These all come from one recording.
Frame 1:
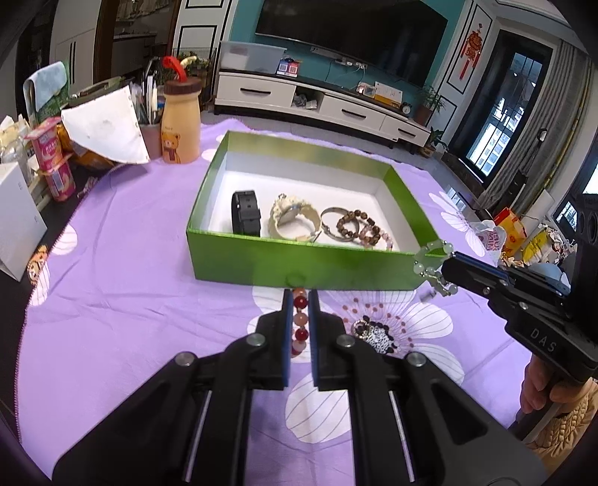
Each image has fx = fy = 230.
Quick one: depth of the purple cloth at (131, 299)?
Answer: 0.177 m
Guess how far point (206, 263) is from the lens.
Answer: 0.196 m
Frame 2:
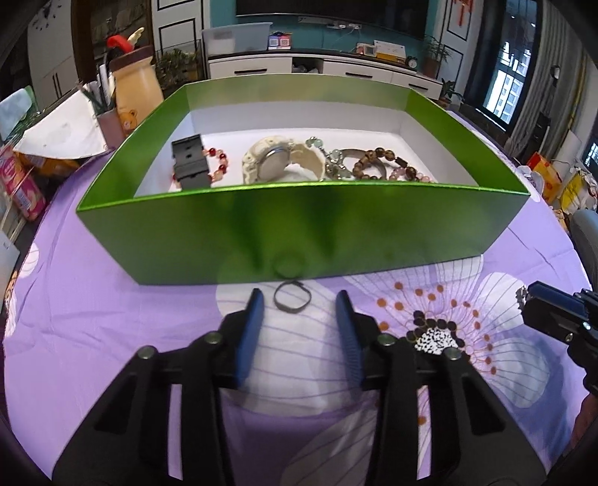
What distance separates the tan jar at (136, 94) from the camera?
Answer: 0.196 m
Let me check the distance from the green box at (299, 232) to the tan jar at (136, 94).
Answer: 0.293 m
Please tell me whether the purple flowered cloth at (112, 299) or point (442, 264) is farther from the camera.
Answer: point (442, 264)
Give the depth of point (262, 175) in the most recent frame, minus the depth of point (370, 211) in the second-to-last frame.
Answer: -0.197 m
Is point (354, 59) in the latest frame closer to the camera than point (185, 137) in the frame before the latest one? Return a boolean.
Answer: false
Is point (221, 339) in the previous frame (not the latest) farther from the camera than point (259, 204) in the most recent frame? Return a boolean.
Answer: true
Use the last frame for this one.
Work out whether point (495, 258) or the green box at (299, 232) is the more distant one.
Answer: point (495, 258)
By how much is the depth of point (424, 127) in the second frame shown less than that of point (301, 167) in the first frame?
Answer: 0.143 m
